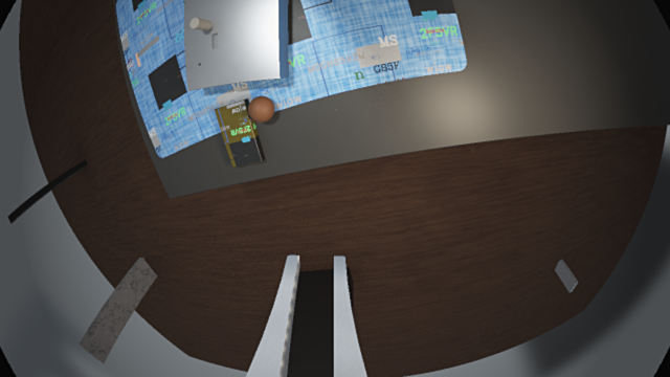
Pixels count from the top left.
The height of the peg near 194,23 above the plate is 1.1 inches.
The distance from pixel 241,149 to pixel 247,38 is 6.3 inches.
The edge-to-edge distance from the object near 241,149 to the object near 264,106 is 0.2 inches.
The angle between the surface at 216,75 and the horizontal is 0 deg.
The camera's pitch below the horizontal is 61 deg.
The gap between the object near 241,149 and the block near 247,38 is 1.0 inches.
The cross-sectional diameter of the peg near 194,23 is 0.6 inches.
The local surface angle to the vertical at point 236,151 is 90 deg.
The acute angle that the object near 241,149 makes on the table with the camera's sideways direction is 80 deg.
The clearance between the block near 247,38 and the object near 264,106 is 0.9 inches.
